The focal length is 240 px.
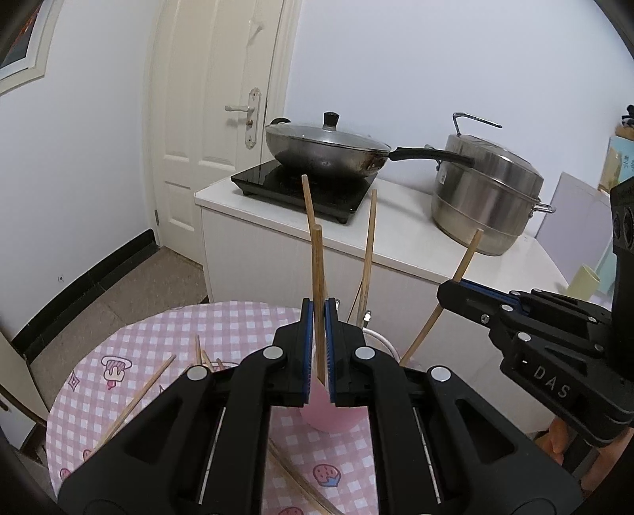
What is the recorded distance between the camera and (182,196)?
1.21 m

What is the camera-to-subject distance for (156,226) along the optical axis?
1.41 metres

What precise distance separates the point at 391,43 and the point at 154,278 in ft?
5.42

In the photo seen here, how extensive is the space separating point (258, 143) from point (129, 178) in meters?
0.96

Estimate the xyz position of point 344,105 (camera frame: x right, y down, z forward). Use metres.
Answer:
(0.085, -0.473, 0.740)

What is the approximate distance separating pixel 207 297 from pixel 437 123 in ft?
4.36

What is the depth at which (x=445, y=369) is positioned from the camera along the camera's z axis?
0.07 meters

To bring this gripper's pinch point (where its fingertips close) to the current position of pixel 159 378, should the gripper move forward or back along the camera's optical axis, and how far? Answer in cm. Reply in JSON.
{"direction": "forward", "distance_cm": 9.0}

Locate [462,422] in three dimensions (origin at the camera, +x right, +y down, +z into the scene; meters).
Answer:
(0.038, 0.047, 0.044)

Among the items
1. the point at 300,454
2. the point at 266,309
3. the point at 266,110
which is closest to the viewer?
the point at 300,454

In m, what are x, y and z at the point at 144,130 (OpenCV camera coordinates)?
(-1.046, -0.684, 1.072)

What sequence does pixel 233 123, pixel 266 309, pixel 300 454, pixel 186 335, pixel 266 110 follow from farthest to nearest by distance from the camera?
pixel 233 123 > pixel 266 110 > pixel 266 309 > pixel 186 335 > pixel 300 454

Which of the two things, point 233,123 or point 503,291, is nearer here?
point 503,291

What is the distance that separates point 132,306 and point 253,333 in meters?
1.19

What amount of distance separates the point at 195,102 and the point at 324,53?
647mm

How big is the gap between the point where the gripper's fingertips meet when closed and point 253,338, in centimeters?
21.7

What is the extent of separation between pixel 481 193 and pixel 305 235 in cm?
37.6

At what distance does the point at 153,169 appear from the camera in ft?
3.94

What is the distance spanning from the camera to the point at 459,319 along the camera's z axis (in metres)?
0.41

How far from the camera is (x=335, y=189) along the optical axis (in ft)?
1.72

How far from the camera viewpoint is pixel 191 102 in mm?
915

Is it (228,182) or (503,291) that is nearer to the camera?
(503,291)

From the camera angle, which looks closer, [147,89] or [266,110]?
[266,110]

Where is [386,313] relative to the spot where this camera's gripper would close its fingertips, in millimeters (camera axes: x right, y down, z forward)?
(134, 101, 331)

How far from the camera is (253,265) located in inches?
20.51

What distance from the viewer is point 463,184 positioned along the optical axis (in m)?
0.46

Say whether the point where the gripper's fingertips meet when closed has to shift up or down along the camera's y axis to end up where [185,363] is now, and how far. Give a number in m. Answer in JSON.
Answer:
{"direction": "down", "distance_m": 0.115}
